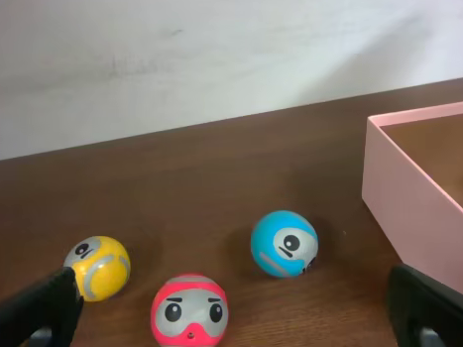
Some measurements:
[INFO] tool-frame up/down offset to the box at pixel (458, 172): down: 9 centimetres
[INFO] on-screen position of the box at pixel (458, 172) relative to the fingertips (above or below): above
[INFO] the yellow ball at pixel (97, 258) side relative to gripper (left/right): left
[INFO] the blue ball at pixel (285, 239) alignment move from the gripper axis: right: 4 centimetres, then down: 10 centimetres
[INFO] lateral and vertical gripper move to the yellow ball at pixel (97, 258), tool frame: left: 12 centimetres, then down: 12 centimetres
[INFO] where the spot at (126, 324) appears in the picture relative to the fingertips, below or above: below
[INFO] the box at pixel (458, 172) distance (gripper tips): 36 centimetres
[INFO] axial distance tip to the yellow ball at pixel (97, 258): 14 centimetres
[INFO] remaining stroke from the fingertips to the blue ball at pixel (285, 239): 14 centimetres
